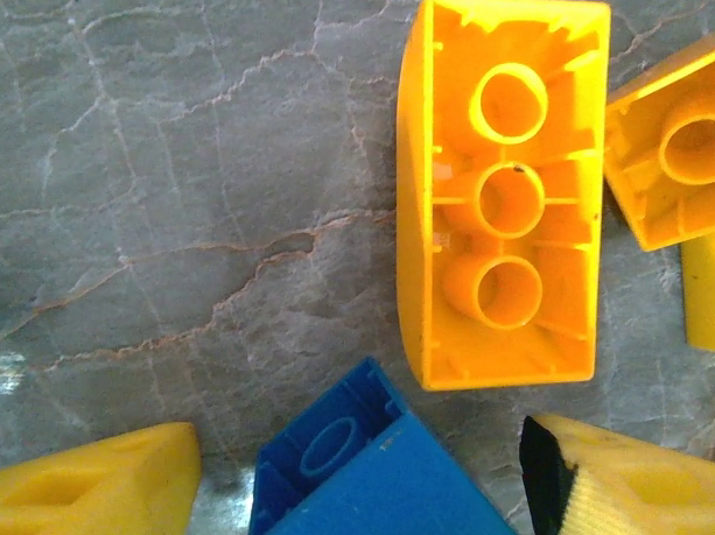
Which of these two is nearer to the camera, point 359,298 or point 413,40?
point 413,40

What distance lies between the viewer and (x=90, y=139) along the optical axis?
8.6 centimetres

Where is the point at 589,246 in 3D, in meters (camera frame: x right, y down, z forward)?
(0.039, -0.004, 0.077)

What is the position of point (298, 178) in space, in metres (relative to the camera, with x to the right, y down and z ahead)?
(-0.012, -0.018, 0.093)

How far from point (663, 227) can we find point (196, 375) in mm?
100

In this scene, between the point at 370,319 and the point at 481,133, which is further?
the point at 370,319

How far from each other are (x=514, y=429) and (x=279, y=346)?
5.7cm

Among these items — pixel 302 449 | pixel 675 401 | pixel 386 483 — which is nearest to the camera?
pixel 386 483

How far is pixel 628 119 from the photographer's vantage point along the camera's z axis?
88 mm

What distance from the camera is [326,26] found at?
9.1 centimetres

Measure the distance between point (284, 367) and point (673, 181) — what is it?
8.8cm

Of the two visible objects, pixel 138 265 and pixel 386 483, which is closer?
pixel 386 483

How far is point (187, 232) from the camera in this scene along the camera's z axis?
0.296ft

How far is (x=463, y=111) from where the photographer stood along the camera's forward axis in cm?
7.8

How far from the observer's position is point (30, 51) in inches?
3.27

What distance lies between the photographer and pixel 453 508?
0.067 metres

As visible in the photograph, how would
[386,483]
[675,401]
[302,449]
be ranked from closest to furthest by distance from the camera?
1. [386,483]
2. [302,449]
3. [675,401]

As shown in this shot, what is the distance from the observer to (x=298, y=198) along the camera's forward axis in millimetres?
93

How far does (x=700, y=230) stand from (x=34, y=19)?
132mm

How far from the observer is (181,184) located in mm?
89

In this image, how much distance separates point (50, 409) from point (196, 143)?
0.060 m

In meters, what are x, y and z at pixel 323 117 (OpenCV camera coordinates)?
(-0.007, -0.030, 0.092)

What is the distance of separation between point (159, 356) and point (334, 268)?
1.55 inches
